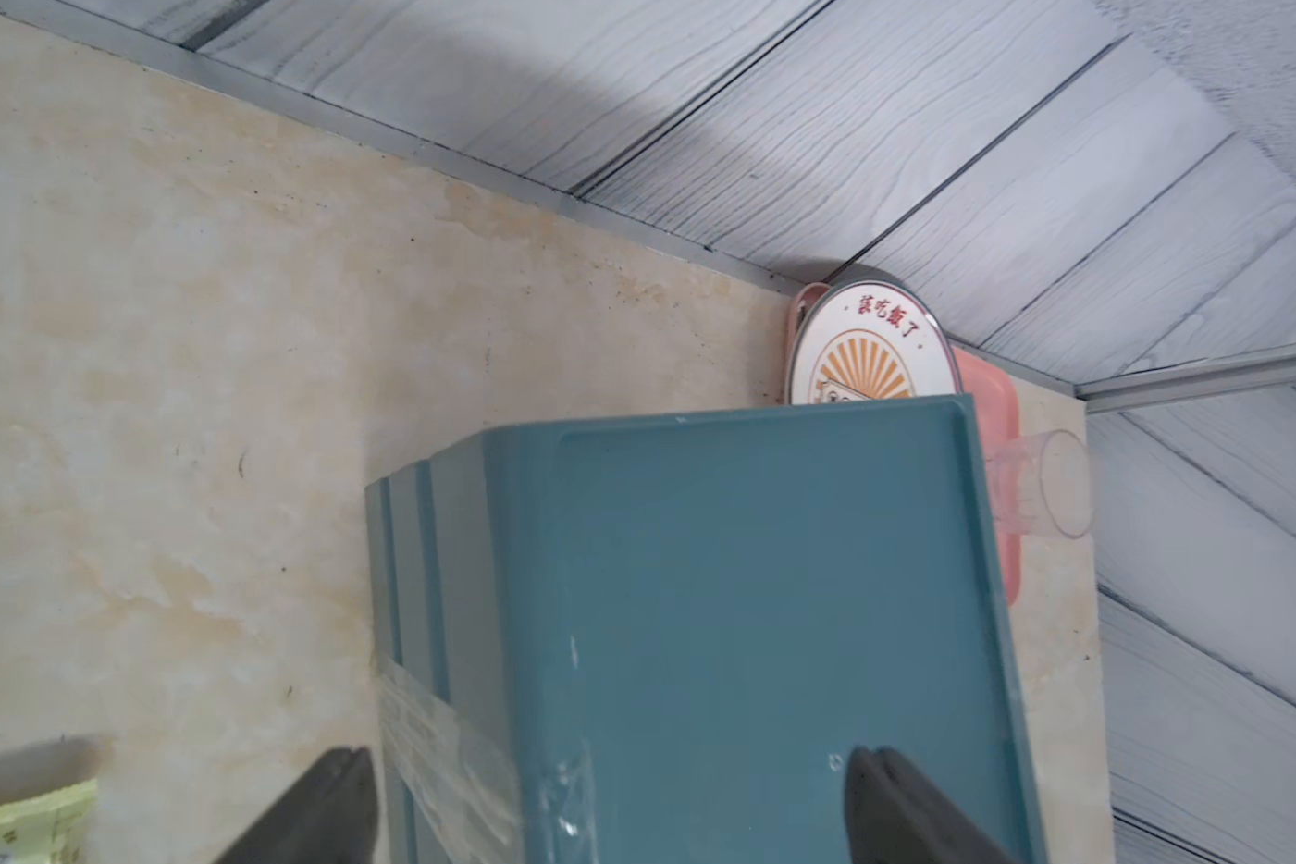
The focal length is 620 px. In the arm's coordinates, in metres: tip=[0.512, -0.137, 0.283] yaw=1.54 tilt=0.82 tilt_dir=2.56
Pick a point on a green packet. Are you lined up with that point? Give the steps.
Green packet: pixel (7, 850)
Going straight down, the gripper lands at: (339, 608)
Gap right in the image ~ -0.119 m
Gap up in the image ~ -0.079 m
Image right, in the arm's axes = (cos(yaw), sin(yaw)) = (cos(1.54), sin(1.54)) = (0.031, 1.000)
Image up, in the arm's axes = (-sin(yaw), cos(yaw)) = (-1.000, 0.031)
Move = gap right * image right + gap up * image up = -0.119 * (0.031, 1.000) + (-0.079) * (-1.000, 0.031) = (0.075, -0.121) m
New position = tip + move = (0.512, -0.137) + (0.075, -0.121) = (0.587, -0.258) m
Length of the move = sqrt(0.075**2 + (-0.121)**2) = 0.142 m
Lined up (within 0.02 m)? 0.142 >= 0.02, so no
